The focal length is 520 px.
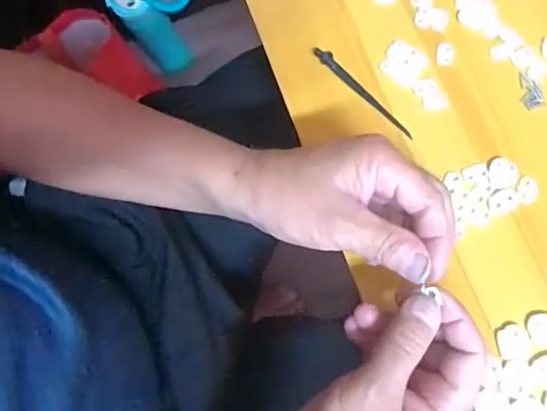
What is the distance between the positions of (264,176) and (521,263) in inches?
7.66

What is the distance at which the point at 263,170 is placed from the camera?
0.995 feet

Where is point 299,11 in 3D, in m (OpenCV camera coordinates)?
(0.022, -0.162, 0.427)

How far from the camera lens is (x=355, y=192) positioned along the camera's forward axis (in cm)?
29.3

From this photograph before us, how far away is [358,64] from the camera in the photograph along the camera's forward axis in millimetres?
406

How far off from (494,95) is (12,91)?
0.337 metres

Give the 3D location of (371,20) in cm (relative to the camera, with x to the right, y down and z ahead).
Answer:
(8.1, -15.3, 41.3)

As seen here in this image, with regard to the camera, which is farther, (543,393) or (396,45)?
(396,45)

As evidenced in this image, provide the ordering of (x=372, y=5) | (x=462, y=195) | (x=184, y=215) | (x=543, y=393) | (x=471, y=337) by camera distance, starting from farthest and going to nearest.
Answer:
(x=184, y=215), (x=372, y=5), (x=462, y=195), (x=543, y=393), (x=471, y=337)

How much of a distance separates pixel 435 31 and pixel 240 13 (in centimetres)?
64.8

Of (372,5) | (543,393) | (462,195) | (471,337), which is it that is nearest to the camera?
(471,337)

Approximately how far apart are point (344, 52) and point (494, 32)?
124 mm

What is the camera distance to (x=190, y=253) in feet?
1.560

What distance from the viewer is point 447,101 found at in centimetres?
38.9

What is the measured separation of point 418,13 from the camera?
16.07 inches

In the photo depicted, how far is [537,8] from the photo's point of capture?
0.390 metres

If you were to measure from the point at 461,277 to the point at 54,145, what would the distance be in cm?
28.5

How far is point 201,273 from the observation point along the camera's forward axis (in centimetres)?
47.3

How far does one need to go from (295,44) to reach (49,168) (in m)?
0.199

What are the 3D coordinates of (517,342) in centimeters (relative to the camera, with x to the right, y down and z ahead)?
(16.4, 9.2, 34.1)

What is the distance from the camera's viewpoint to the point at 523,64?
385 mm

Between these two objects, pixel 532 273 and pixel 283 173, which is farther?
pixel 532 273
